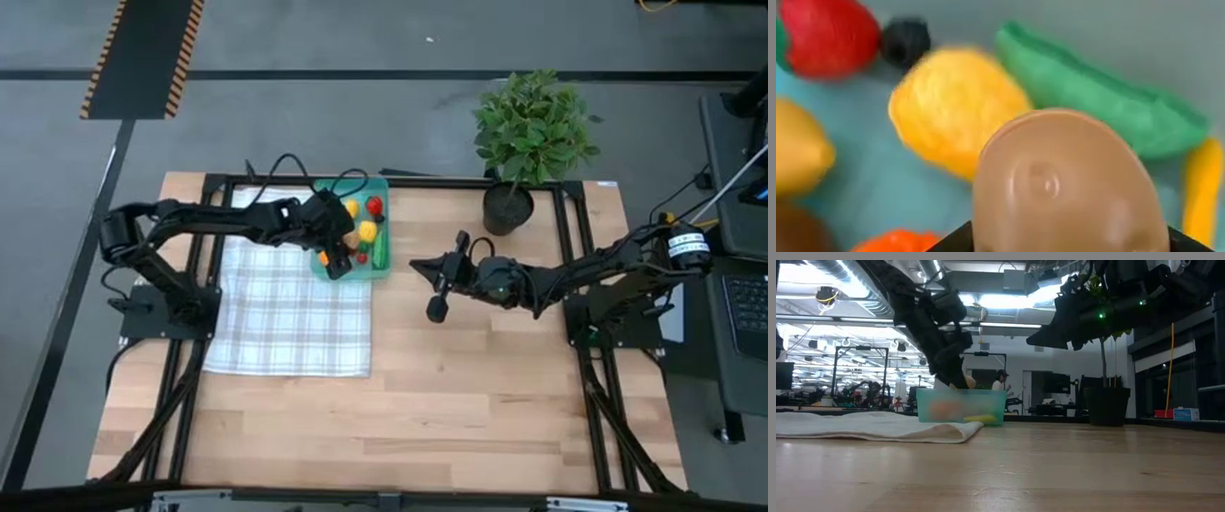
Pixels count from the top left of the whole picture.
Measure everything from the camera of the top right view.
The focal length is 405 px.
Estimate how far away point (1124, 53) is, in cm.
20.6
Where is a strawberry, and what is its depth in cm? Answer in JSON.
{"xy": [817, 25], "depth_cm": 16.1}
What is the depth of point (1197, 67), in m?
0.204
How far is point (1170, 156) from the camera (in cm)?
16.9
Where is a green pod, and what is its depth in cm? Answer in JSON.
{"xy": [1104, 96], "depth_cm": 16.2}
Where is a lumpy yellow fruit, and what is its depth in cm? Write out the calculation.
Position in the image: (955, 103)
Endpoints: (917, 155), (994, 60)
Apparent span = √((994 − 917)² + (155 − 60)²) = 122 px
Real span ≈ 4.4 cm
Distance = focal length × real span / apparent span = 405 × 4.4 / 122 = 14.6 cm
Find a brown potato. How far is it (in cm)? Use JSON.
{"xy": [1067, 240], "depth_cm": 7.4}
